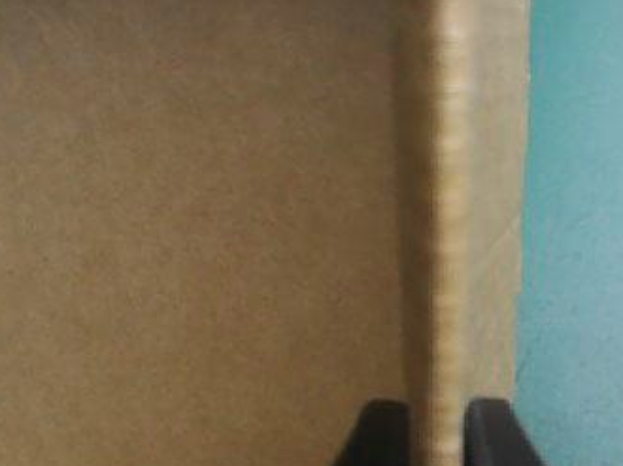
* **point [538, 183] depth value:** 467 mm
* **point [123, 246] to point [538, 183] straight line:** 311 mm
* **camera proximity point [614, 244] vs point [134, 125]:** Point [134, 125]
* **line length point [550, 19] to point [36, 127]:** 378 mm
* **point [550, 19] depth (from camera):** 510 mm
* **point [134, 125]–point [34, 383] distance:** 62 mm
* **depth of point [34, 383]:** 211 mm
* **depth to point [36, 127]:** 196 mm
